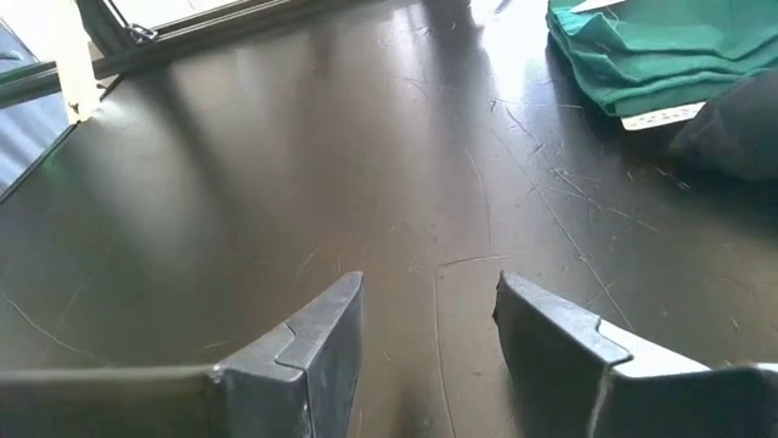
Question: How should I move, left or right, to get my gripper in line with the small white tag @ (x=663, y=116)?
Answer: Right.

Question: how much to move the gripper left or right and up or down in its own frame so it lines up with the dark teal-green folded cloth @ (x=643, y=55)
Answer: 102 mm right, 64 mm up.

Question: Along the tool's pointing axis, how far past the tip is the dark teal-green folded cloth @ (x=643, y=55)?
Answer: 101 mm.

